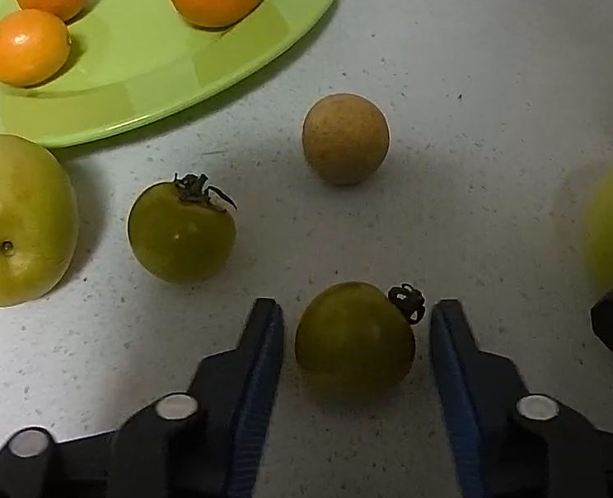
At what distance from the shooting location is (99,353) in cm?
13.6

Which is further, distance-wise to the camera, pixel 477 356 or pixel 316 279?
pixel 316 279

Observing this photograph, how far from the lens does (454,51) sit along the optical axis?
0.636ft

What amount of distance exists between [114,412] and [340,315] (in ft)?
0.227

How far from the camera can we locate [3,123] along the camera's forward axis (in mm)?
162

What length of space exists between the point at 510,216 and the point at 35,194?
0.141 m

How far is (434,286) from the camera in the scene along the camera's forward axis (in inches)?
5.58

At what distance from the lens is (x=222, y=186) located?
0.163 meters

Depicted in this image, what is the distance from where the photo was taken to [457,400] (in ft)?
0.292

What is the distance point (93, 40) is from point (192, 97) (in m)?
0.088

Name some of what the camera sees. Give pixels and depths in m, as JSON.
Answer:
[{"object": "yellow-green pear", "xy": [2, 231], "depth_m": 0.117}, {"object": "white counter", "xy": [527, 38], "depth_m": 0.198}, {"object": "small green tomato", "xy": [356, 340], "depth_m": 0.111}, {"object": "round brown fruit", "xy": [346, 138], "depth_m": 0.144}, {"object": "oval lime-green plate", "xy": [280, 21], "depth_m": 0.181}]

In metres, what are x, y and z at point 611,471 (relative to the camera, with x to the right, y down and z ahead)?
(0.047, 0.037, 0.064)

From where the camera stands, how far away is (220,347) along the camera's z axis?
0.136 metres

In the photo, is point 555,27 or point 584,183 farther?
point 555,27

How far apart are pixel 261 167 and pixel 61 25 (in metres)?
0.109

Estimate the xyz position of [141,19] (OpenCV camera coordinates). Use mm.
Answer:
(-79, -104, 209)

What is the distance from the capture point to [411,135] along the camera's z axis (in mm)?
171

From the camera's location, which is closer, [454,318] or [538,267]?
[454,318]
